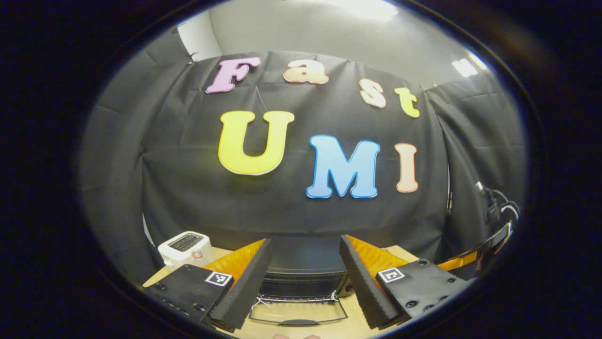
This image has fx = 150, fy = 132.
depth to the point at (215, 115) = 61 cm
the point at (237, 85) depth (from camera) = 64 cm
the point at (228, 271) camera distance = 7 cm
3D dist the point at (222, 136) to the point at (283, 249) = 59 cm
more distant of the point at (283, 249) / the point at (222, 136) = The point at (222, 136)
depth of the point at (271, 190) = 62 cm
